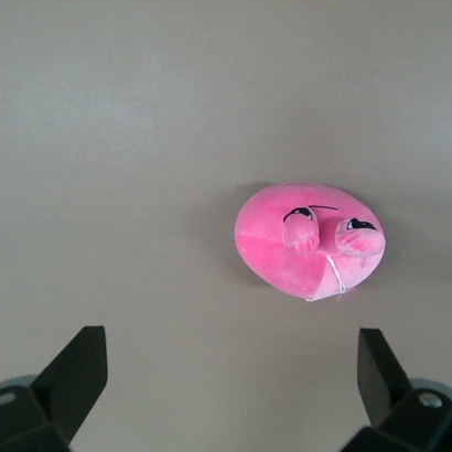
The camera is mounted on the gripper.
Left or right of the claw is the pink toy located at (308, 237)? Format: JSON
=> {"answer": "right"}
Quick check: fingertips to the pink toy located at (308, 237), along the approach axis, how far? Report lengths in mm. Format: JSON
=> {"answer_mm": 287}
